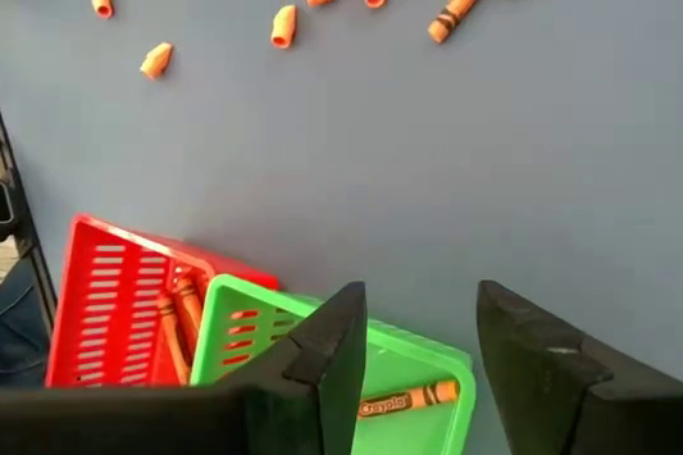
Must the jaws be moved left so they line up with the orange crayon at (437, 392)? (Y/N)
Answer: N
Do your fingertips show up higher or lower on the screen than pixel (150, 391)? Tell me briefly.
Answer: The fingertips are higher in the shot.
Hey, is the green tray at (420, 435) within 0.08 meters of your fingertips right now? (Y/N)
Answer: N
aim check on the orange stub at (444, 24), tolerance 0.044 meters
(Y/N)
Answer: N
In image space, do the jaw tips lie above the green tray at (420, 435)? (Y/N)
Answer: Y.
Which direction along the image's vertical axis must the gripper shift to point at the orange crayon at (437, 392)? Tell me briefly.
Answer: Needs to go down.
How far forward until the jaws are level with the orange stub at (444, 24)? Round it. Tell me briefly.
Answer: That'd be 0.11 meters.
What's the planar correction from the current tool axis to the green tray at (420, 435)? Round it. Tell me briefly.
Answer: Move 0.01 meters right and 0.10 meters down.
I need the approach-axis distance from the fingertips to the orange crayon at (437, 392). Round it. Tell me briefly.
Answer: 0.05 meters ahead.
